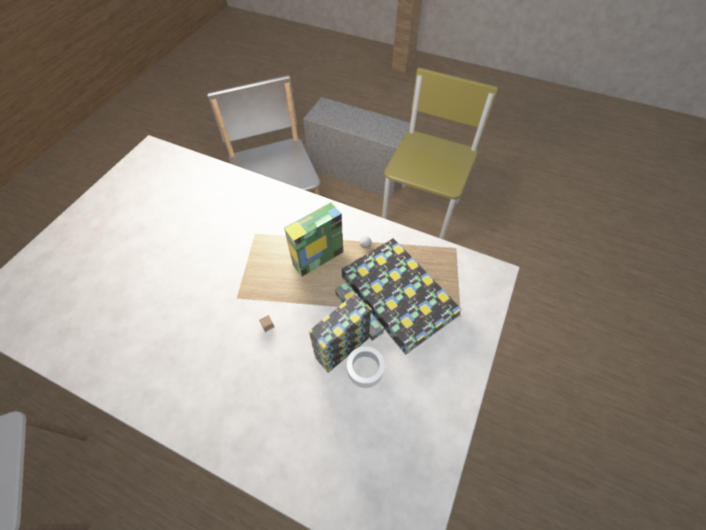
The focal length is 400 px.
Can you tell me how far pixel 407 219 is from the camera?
2604 millimetres

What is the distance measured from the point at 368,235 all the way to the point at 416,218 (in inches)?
51.47

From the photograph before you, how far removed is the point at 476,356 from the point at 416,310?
214 mm

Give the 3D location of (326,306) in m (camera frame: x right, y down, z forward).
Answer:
(-0.083, 0.130, 1.223)

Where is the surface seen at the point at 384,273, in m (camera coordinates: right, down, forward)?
(0.097, 0.026, 1.224)

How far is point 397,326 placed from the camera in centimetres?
112.9

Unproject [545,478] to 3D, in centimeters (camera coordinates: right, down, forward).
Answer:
(87.5, 96.8, 179.6)

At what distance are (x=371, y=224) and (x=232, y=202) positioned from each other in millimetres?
519

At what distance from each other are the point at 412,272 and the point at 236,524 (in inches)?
54.20

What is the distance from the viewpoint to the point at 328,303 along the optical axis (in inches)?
48.36

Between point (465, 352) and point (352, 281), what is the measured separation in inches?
15.37

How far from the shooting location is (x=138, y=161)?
1568 millimetres

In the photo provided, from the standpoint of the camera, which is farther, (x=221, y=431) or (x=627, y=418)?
(x=627, y=418)

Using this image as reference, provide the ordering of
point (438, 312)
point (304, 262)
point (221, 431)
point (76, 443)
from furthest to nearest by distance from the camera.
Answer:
point (76, 443)
point (304, 262)
point (438, 312)
point (221, 431)

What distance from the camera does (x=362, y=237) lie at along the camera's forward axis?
1.318 meters

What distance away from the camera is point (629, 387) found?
201.6cm

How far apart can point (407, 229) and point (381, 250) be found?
6.66 inches

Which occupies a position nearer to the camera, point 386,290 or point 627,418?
point 386,290

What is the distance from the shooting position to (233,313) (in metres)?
1.212

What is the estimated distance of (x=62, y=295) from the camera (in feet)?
4.085

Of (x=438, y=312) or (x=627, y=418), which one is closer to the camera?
(x=438, y=312)

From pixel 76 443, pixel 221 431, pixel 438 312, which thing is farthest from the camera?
pixel 76 443

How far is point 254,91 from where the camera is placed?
2010mm
